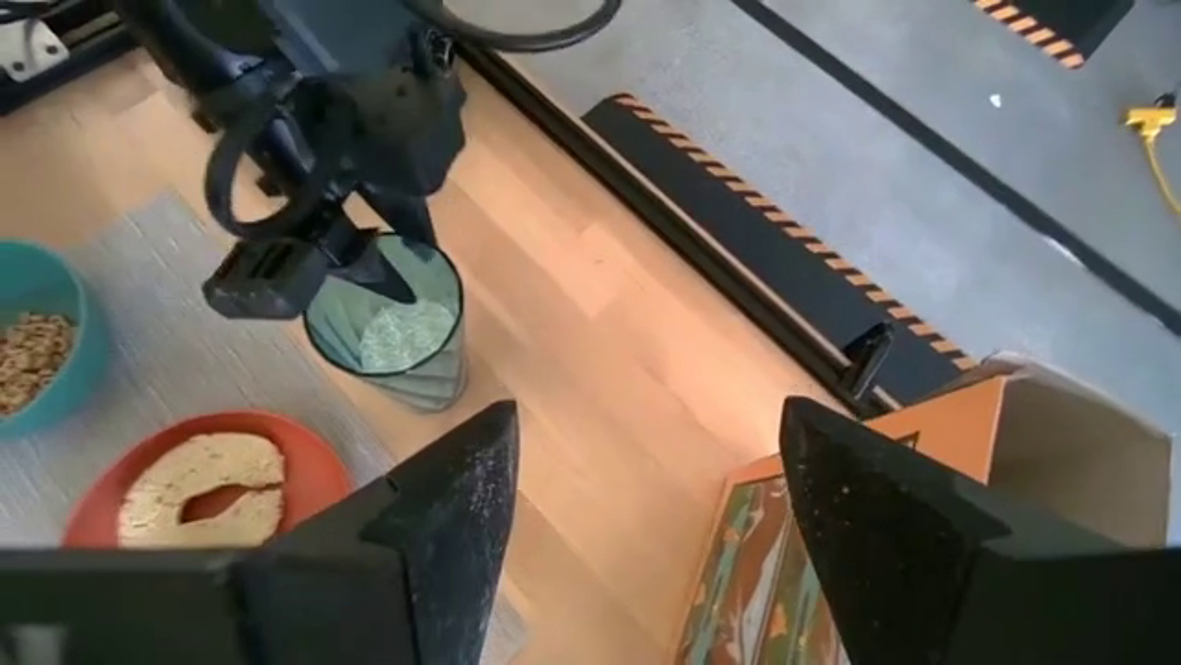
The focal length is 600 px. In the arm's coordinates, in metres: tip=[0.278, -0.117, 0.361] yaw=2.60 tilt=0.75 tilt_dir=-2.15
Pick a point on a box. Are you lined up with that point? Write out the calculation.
Box: pixel (1026, 431)
Going straight down, the gripper lands at: (587, 543)
Error right in the picture ≈ 0.157 m
Error up in the picture ≈ 0.026 m
Picture right, in the arm's axes = (cos(yaw), sin(yaw)) = (cos(2.60), sin(2.60)) = (-0.857, 0.516)
Picture up, in the arm's axes = (-sin(yaw), cos(yaw)) = (-0.516, -0.857)
Move = error right · picture right + error up · picture up = 0.157 · (-0.857, 0.516) + 0.026 · (-0.516, -0.857) = (-0.148, 0.059) m
Goal = tip + move = (0.278, -0.117) + (-0.148, 0.059) = (0.130, -0.058) m
Distance to move = √((-0.148)² + 0.059²) = 0.159 m
Lined up (within 0.02 m)? 0.159 ≥ 0.02, so no
